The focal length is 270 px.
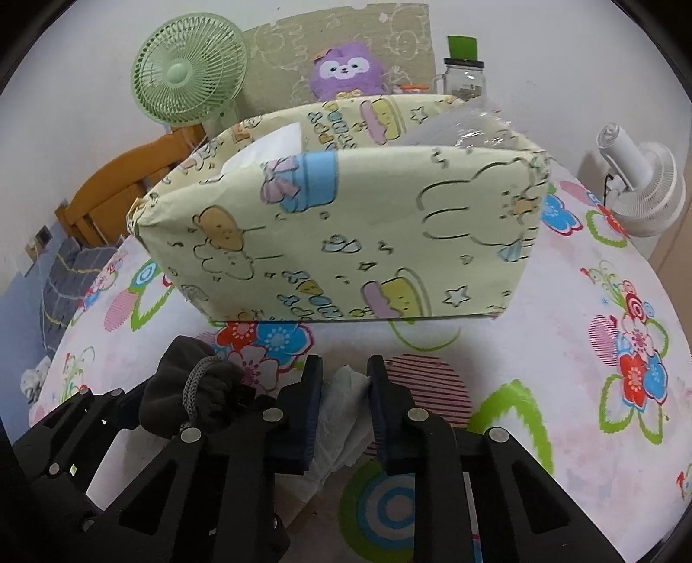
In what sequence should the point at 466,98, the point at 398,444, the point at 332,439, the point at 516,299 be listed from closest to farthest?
the point at 398,444 → the point at 332,439 → the point at 516,299 → the point at 466,98

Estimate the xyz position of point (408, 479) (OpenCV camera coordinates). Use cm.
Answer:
(2.9, 8.1, 9.6)

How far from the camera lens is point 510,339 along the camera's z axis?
0.129 metres

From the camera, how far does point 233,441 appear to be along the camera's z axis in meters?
0.063

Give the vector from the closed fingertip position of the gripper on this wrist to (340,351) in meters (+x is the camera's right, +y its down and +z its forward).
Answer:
(-0.003, -0.006, 0.015)

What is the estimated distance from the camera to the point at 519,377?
114 mm

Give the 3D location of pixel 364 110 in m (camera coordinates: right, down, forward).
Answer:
(0.017, -0.151, 0.178)

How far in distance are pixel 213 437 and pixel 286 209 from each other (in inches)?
3.22

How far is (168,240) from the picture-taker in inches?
4.14

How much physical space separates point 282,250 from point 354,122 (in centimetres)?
15.1

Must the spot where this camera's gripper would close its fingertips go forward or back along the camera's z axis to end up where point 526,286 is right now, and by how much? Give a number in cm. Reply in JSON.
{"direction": "forward", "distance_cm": 1.9}

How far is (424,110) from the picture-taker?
0.170 m

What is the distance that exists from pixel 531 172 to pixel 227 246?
12.6 centimetres

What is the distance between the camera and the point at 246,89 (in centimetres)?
43.9

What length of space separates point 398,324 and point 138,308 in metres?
0.240

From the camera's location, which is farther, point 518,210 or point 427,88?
point 427,88

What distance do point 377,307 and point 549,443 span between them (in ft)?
0.388

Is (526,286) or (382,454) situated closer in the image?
(382,454)

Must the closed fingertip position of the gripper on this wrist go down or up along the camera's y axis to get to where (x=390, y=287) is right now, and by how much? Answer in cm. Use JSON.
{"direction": "up", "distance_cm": 4.1}

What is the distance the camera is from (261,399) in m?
0.113

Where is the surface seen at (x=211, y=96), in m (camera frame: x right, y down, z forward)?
(-0.210, -0.317, 0.295)

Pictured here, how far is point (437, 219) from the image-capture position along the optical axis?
0.301 feet

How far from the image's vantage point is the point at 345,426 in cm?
10.2

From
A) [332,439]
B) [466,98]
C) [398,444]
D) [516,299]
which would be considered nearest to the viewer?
[398,444]

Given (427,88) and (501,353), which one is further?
(427,88)

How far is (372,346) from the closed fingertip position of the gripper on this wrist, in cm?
2.2

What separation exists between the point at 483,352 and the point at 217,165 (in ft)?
0.712
